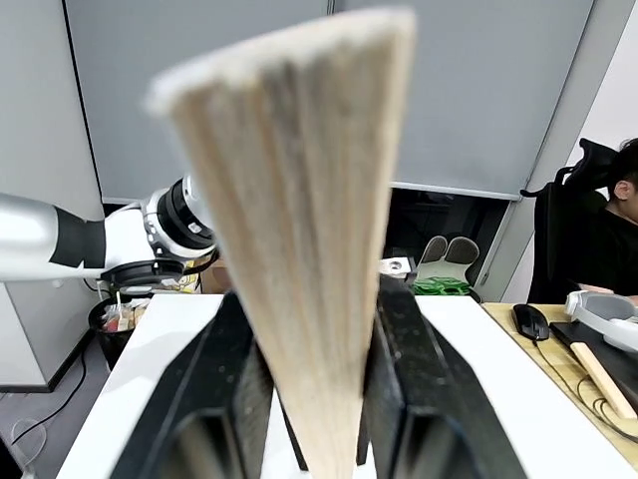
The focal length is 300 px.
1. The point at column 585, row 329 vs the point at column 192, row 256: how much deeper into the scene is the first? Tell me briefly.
0.308 m.
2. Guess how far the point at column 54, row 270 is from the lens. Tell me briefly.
Roughly 0.276 m.
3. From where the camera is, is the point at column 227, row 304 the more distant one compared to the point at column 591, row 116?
no
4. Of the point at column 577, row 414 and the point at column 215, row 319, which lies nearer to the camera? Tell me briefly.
The point at column 215, row 319.
